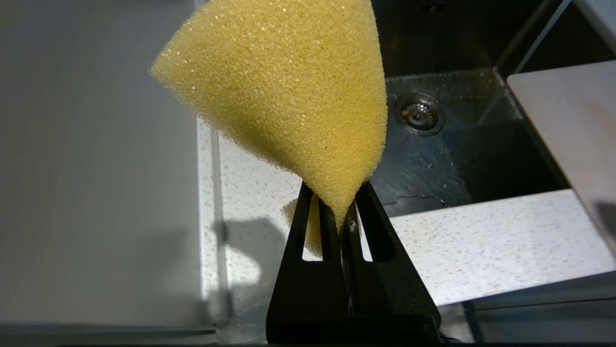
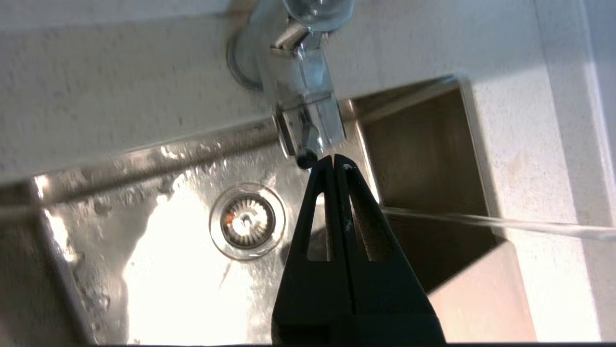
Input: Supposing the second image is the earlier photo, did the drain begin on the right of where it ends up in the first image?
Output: no
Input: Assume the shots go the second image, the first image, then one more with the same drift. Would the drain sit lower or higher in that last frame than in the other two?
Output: higher
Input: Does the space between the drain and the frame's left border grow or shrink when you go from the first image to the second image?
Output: shrink
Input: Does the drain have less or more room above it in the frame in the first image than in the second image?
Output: less
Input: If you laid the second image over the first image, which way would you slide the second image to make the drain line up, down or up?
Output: up
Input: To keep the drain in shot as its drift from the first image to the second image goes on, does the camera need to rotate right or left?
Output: left
